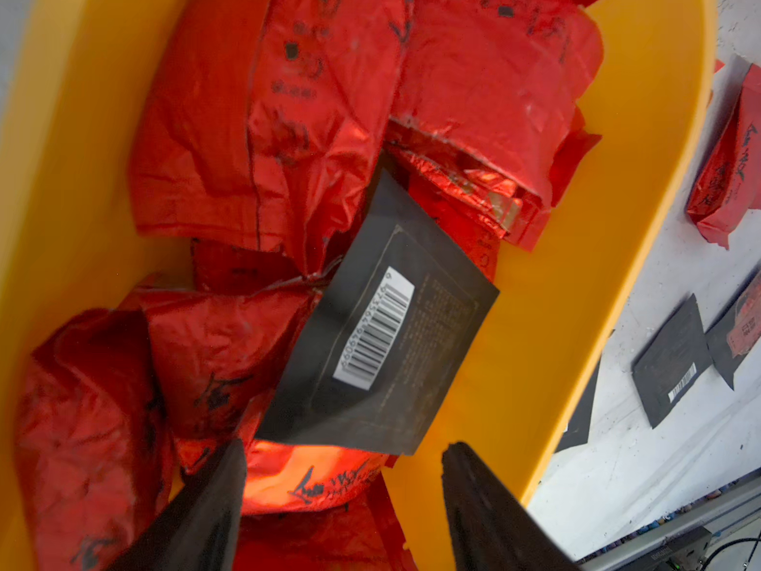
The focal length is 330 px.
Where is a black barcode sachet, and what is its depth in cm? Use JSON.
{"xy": [389, 330], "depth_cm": 10.2}
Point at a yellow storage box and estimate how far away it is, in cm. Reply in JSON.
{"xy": [546, 341], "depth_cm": 12.5}
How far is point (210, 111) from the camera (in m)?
0.071
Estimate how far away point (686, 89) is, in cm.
10.5
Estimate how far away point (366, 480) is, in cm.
14.2
